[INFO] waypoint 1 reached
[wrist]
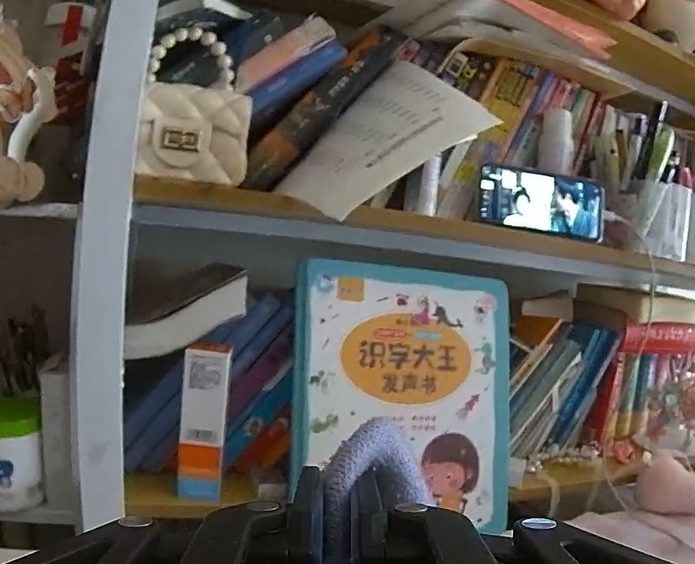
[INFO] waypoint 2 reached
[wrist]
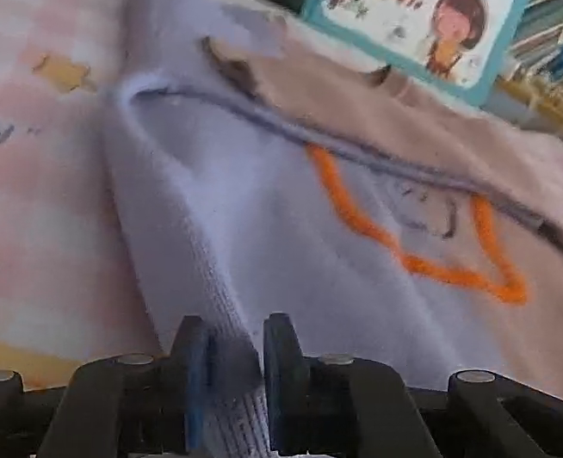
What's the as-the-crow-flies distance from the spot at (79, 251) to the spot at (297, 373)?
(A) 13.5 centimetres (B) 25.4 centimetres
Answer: (A)
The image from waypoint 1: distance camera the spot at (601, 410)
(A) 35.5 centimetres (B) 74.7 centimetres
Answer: (B)
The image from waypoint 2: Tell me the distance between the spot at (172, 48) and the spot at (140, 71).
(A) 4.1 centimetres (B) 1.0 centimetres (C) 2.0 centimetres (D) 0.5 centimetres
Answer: (A)
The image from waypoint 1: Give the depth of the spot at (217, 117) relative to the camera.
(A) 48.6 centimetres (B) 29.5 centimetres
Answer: (A)
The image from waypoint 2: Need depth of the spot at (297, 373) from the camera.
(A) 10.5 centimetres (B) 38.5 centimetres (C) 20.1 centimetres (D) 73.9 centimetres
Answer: (A)
